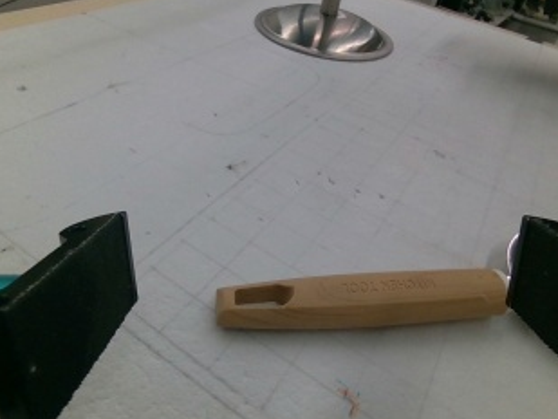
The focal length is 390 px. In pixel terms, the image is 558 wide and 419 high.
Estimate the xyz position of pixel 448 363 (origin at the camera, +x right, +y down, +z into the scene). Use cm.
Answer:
(6.7, 6.1, 15.3)

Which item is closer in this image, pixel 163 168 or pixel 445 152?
pixel 163 168

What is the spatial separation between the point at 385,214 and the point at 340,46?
0.776 ft

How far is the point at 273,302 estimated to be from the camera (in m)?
0.155

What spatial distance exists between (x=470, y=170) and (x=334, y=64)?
0.540ft

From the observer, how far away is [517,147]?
294 mm

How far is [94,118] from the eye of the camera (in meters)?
0.241

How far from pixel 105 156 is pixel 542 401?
0.758 feet

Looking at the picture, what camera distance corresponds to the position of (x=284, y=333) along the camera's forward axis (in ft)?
0.501

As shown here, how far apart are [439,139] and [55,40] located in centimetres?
30.8

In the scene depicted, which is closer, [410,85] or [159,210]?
[159,210]

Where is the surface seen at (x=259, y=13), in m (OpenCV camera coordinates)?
(-0.021, -0.213, 0.424)

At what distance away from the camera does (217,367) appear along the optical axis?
5.47 inches

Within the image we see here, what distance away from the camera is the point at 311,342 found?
0.152m

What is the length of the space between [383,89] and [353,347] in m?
0.248

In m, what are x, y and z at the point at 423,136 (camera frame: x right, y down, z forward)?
(0.106, -0.054, 0.285)

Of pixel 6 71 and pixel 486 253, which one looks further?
pixel 6 71

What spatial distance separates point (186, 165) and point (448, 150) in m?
0.180

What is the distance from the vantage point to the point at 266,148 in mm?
243

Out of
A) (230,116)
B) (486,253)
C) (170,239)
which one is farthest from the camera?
(230,116)

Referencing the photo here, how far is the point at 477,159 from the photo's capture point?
27.2 centimetres

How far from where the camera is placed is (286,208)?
20.6 cm

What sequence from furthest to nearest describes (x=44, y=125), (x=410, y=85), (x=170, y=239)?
(x=410, y=85) → (x=44, y=125) → (x=170, y=239)
